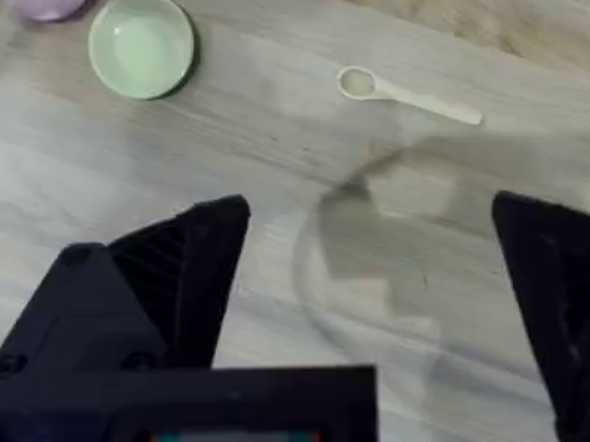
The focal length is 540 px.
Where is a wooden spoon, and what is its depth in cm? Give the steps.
Location: (407, 93)
Edge pixels: (336, 77), (482, 114)
Size in the image = √((482 − 336)² + (114 − 77)²) = 151 px
Real size ≈ 11.2 cm
Depth = focal length × real size ÷ size in the image = 540 × 11.2 ÷ 151 = 40.1 cm
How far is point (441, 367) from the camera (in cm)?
40.7
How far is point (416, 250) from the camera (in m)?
0.406
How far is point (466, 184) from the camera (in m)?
0.404
